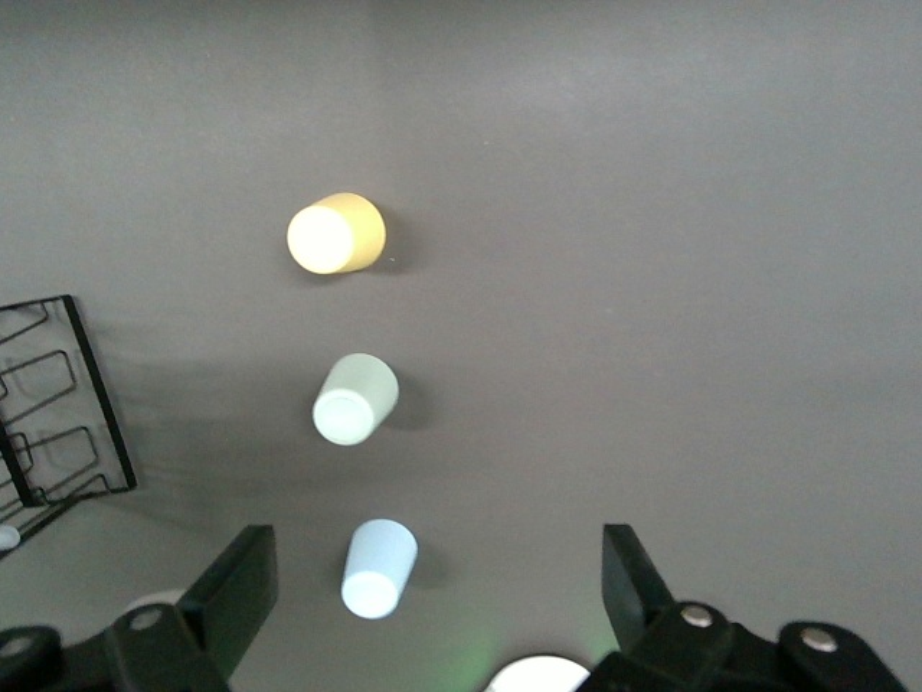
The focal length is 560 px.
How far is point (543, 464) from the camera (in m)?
0.613
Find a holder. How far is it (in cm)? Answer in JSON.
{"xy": [58, 405], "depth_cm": 60.9}
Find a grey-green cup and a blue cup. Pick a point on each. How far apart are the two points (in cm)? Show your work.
Grey-green cup: at (356, 400), depth ≈ 51.1 cm
Blue cup: at (382, 570), depth ≈ 55.9 cm
Difference across the image ≈ 17.6 cm
Depth difference = 55.9 - 51.1 = 4.8 cm
Total distance = √(difference across the image² + depth difference²) = √(17.6² + 4.8²) = 18.2 cm
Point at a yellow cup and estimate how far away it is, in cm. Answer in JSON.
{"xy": [334, 235], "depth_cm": 46.6}
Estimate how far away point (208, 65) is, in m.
0.511
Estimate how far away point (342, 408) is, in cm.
51.2
